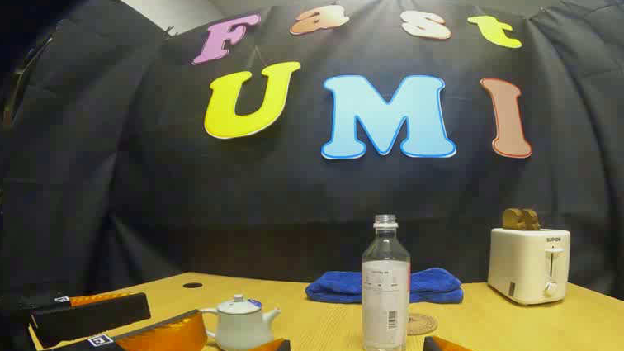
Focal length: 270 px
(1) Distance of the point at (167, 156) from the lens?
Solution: Somewhere near 78.2 cm.
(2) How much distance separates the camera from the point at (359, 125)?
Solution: About 68.4 cm.
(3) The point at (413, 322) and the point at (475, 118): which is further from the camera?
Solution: The more distant is the point at (475, 118).
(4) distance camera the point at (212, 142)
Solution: It's about 77.8 cm away.
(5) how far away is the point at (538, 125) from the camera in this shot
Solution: Its depth is about 58.8 cm.
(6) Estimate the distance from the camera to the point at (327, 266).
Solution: Depth: 62.5 cm.
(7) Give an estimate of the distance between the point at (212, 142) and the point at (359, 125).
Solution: ~44.0 cm
